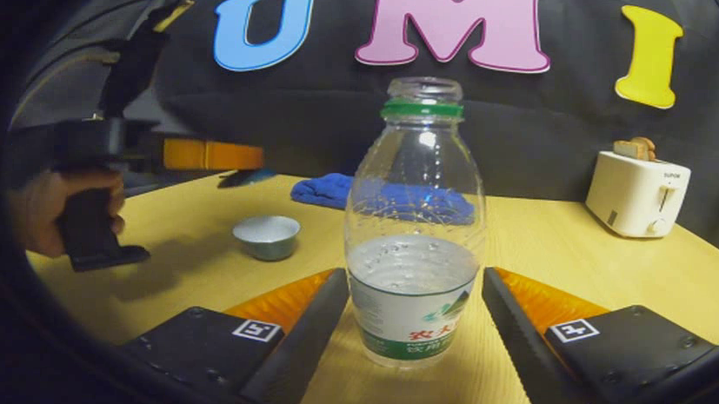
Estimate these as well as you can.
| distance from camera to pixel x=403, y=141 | 11.2 cm |
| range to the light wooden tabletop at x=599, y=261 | 30.0 cm |
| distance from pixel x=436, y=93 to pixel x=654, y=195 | 52.2 cm |
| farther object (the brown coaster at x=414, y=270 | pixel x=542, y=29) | brown coaster not visible |
